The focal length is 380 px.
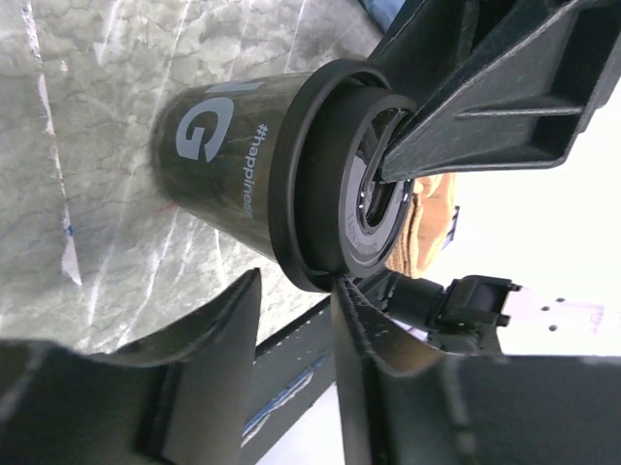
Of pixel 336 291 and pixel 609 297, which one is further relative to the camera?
pixel 609 297

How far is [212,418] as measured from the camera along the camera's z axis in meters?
0.081

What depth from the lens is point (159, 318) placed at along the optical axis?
212 mm

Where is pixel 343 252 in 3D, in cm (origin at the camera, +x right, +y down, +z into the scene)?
(1.1, 0.6, 12.7)

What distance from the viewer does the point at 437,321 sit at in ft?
1.422

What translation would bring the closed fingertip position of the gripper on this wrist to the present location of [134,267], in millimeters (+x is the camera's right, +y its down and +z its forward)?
(-82, -1, 41)

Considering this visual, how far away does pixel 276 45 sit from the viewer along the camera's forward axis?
0.225 m

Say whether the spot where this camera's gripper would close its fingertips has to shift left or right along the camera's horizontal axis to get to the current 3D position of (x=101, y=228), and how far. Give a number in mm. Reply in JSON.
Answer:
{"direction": "left", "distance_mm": 88}

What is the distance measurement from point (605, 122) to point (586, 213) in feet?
0.447

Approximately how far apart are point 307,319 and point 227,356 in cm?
26.4

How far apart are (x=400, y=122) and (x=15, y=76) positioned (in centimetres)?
13.7

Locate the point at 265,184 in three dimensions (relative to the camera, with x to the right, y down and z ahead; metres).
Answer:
(-0.015, -0.017, 0.126)

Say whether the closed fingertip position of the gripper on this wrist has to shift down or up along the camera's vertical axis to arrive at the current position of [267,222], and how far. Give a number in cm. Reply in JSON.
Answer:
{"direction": "up", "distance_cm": 2.2}

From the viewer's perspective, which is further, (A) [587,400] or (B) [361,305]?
(B) [361,305]

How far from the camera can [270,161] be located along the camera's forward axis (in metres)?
0.124

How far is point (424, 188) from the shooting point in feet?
1.015

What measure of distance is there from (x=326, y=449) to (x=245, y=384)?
0.433 metres

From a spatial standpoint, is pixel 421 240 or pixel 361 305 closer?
pixel 361 305

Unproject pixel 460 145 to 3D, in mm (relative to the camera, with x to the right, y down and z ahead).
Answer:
(60, -35, 150)

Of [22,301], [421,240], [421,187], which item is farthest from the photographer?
[421,240]

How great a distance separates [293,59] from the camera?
0.240 metres

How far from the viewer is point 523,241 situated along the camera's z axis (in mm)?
654

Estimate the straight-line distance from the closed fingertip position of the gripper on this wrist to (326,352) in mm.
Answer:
274

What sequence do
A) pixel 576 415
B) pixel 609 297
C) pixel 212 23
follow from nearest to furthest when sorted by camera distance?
pixel 576 415 < pixel 212 23 < pixel 609 297

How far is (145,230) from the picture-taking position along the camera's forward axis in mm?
188

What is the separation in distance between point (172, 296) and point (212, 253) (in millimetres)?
35

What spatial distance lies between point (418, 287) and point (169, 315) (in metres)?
0.326
